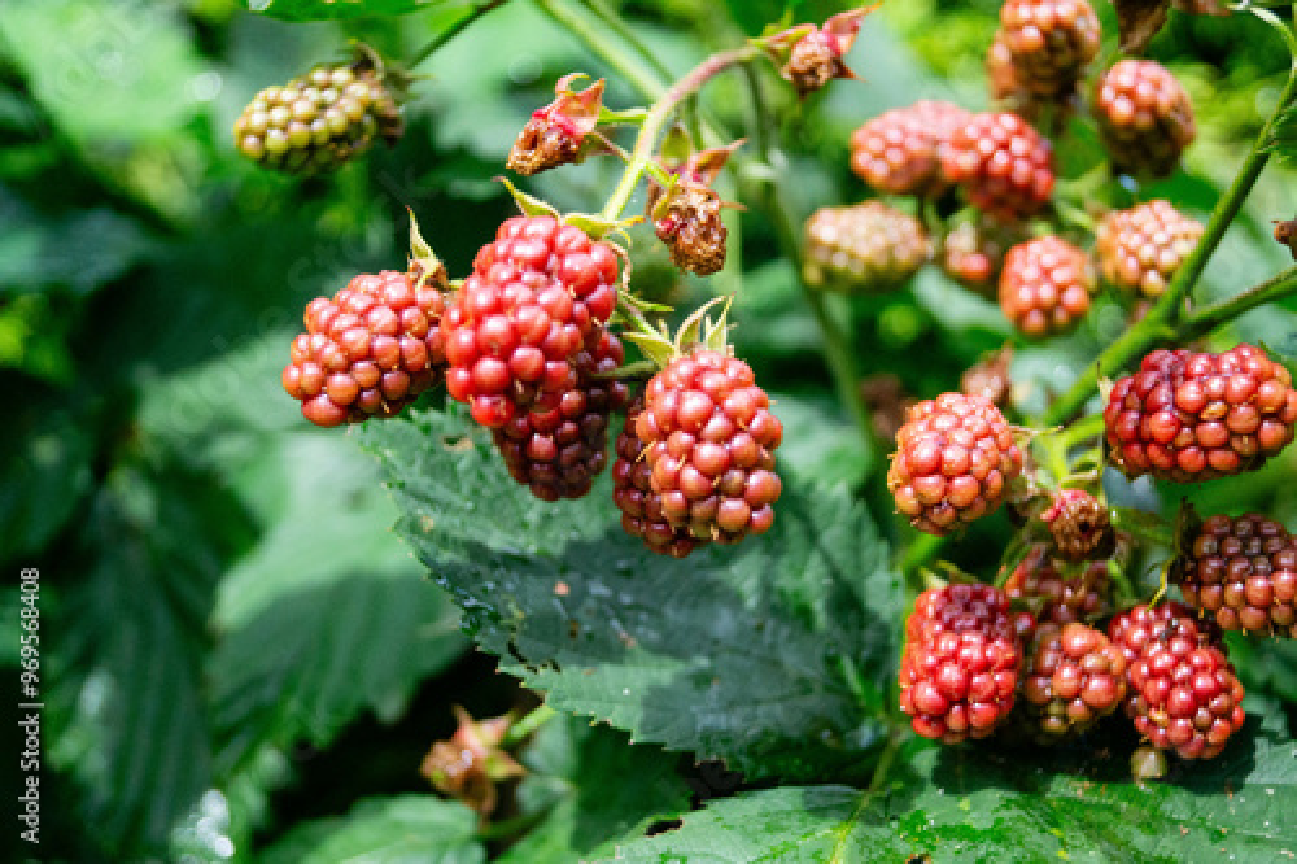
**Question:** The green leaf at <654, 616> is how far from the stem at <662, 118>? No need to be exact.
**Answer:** 0.06 metres

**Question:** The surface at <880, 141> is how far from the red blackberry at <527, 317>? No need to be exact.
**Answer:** 0.08 metres

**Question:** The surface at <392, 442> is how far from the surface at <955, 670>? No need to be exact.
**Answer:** 0.07 metres

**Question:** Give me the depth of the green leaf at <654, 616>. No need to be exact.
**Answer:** 0.20 metres

